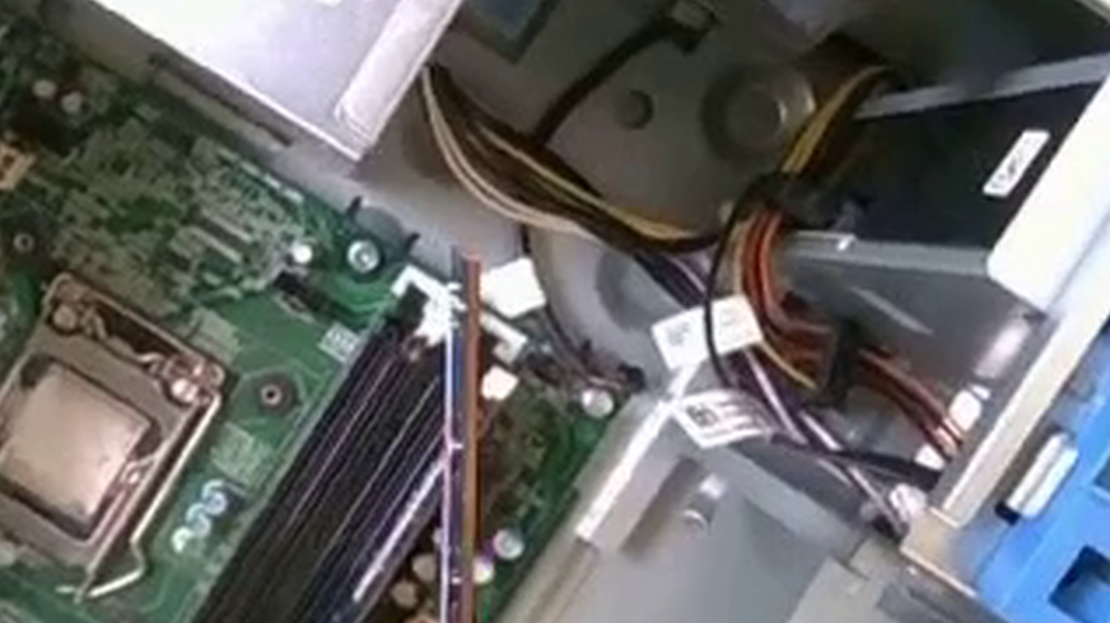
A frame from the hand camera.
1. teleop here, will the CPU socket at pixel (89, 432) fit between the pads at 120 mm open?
yes
